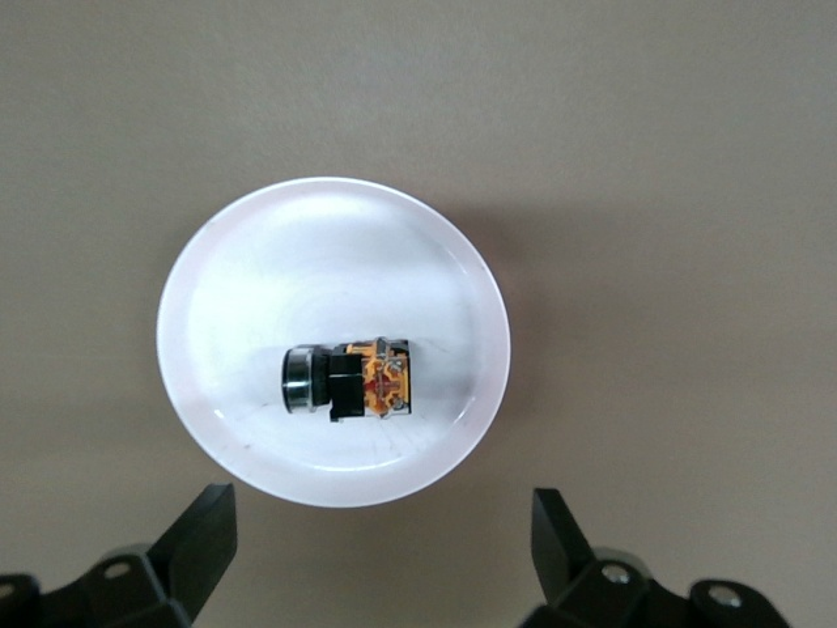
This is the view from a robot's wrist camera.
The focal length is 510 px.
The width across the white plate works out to eighteen centimetres.
